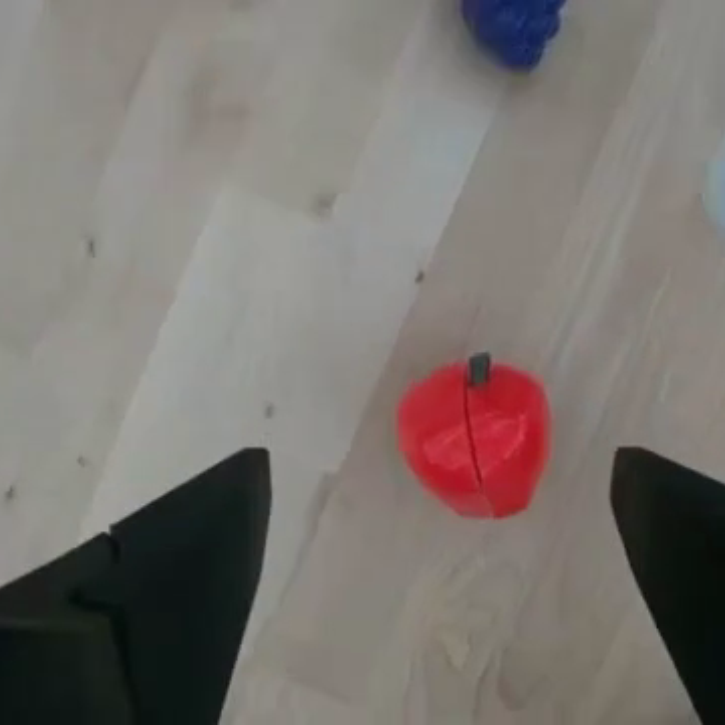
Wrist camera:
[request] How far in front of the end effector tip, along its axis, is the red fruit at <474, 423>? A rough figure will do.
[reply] approximately 11 cm
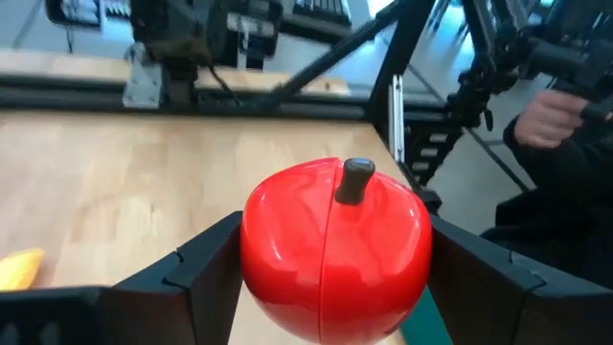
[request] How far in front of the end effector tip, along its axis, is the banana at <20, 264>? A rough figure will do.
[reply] approximately 13 cm
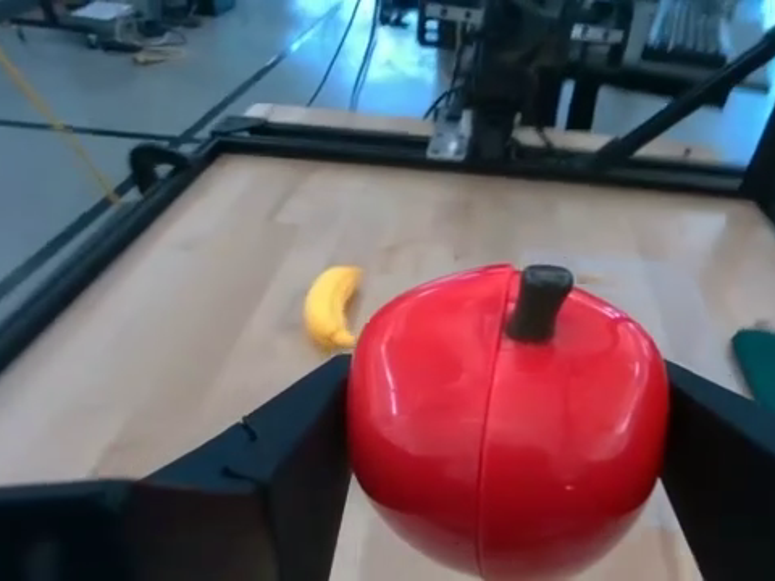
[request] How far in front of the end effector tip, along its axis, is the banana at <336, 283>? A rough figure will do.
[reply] approximately 34 cm
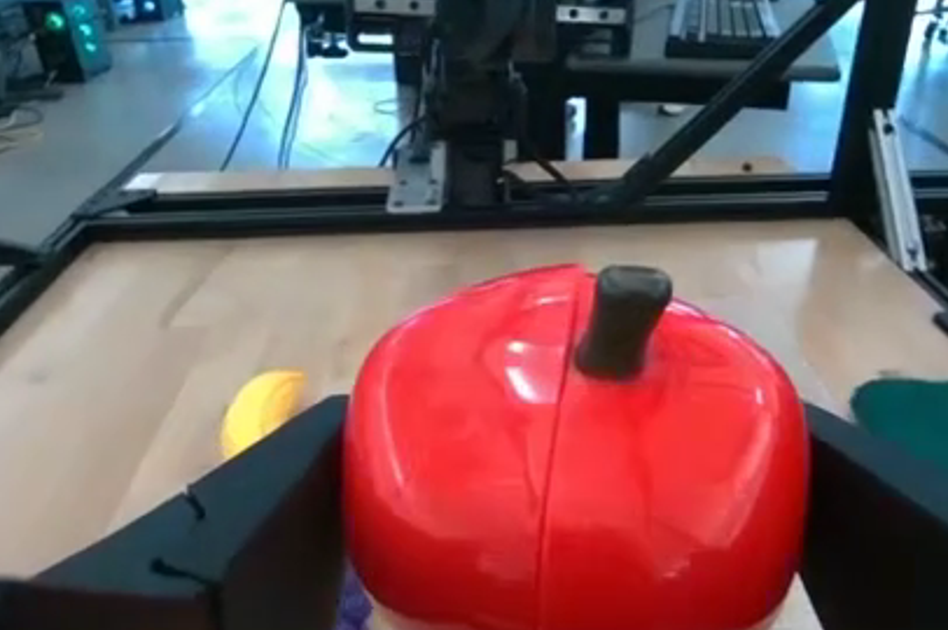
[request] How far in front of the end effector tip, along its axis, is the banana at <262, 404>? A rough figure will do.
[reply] approximately 30 cm
